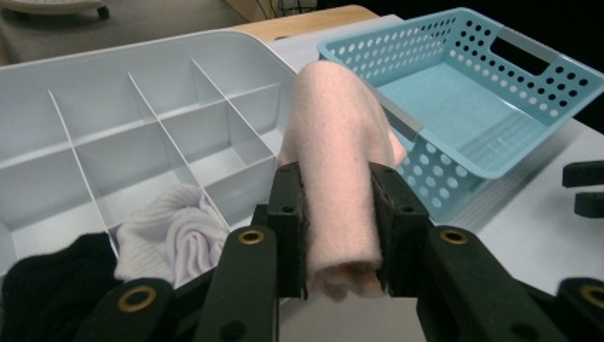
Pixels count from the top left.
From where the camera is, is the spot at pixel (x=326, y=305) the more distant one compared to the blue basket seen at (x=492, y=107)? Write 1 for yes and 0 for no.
0
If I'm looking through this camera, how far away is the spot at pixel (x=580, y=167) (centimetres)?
~28.7 centimetres.
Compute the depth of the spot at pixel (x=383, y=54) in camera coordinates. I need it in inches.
~15.5 inches.
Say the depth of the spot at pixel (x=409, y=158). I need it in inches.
~11.1 inches.
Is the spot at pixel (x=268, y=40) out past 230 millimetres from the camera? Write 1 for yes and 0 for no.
1
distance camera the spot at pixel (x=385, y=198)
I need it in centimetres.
~8.0 centimetres.
